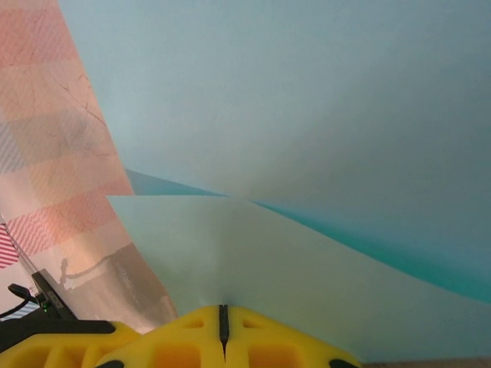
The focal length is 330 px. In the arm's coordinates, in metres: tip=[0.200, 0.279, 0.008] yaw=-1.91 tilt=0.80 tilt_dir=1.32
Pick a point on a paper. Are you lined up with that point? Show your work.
Paper: pixel (218, 250)
Spot straight below the gripper: (232, 319)
Offset right in the image: about -0.004 m
Offset up in the image: about 0.023 m
Image right, in the arm's axes = (cos(yaw), sin(yaw)) = (cos(-1.91), sin(-1.91)) = (-0.333, -0.943)
Image up, in the arm's axes = (-sin(yaw), cos(yaw)) = (0.943, -0.333)
Move = offset right * image right + offset up * image up = -0.004 * (-0.333, -0.943) + 0.023 * (0.943, -0.333) = (0.023, -0.004) m
Target = tip + move = (0.200, 0.279) + (0.023, -0.004) = (0.223, 0.275) m
Length of the move = sqrt(0.023^2 + (-0.004)^2) = 0.023 m
Lined up (within 0.02 m)? 0.023 >= 0.02, so no
